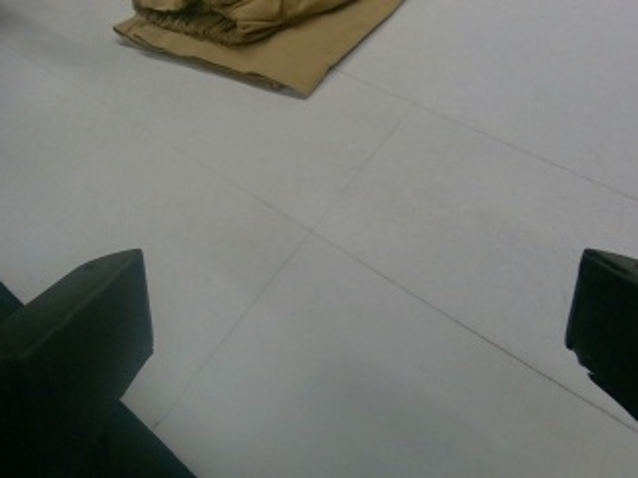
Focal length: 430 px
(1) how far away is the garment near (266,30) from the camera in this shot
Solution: 10 inches.
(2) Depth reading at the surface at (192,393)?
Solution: 7 inches.
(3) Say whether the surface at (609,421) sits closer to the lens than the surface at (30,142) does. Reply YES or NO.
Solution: YES.
